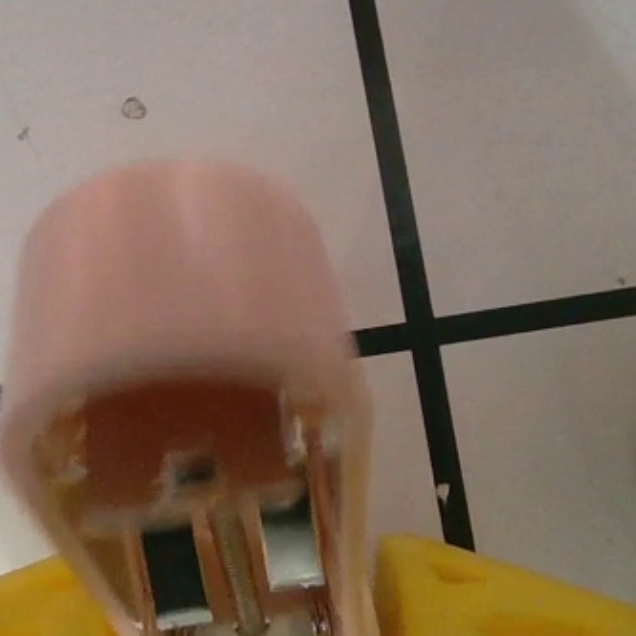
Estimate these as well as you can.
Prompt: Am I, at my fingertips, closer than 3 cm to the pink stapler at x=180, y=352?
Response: No.

